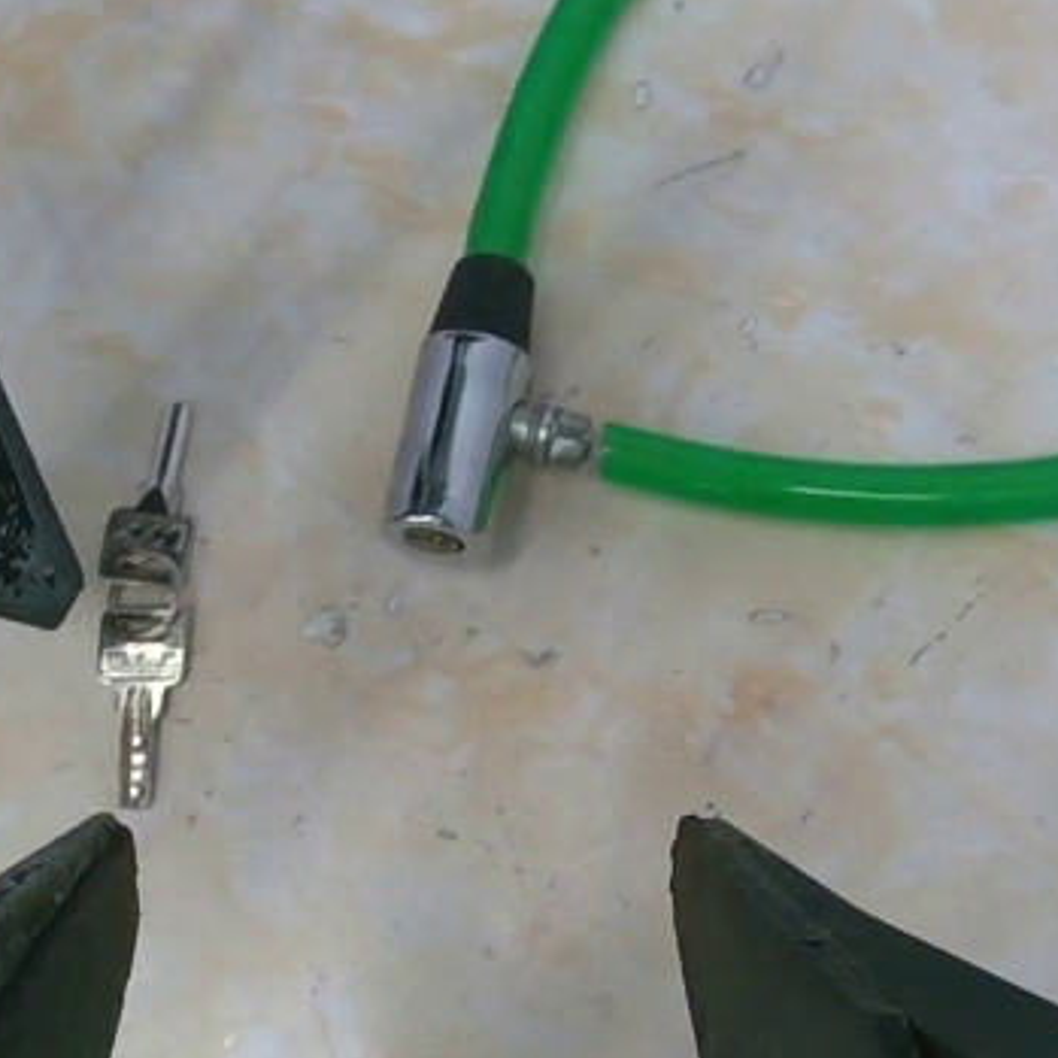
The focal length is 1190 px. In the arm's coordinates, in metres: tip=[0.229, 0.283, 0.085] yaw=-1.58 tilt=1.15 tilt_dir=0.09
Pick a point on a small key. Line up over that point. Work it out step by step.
Small key: pixel (150, 541)
Spot straight below the gripper: (497, 893)
Offset right in the picture ~ -0.072 m
Offset up in the picture ~ 0.072 m
Picture right, in the arm's axes = (cos(yaw), sin(yaw)) = (cos(-1.58), sin(-1.58)) = (-0.009, -1.000)
Picture up, in the arm's axes = (-sin(yaw), cos(yaw)) = (1.000, -0.009)
Move = offset right * picture right + offset up * picture up = -0.072 * (-0.009, -1.000) + 0.072 * (1.000, -0.009) = (0.073, 0.071) m
Target = tip + move = (0.229, 0.283) + (0.073, 0.071) = (0.302, 0.354) m
Distance to move = sqrt(0.073**2 + 0.071**2) = 0.102 m
Lined up to begin with (within 0.02 m)? 0.102 >= 0.02, so no
